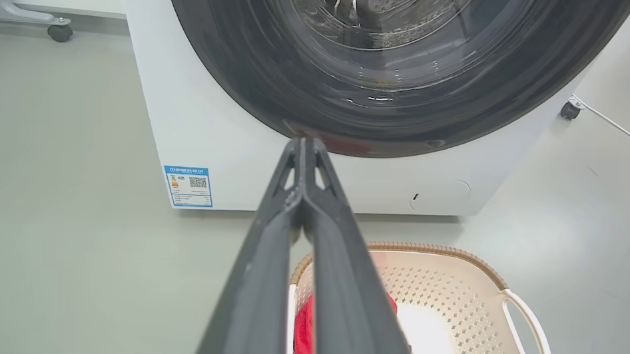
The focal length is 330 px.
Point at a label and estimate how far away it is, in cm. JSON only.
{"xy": [188, 180], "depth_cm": 54.5}
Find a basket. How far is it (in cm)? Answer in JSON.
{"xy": [451, 295], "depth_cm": 49.2}
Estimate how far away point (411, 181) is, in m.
0.581
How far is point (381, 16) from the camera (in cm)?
42.5
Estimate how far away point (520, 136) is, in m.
0.519
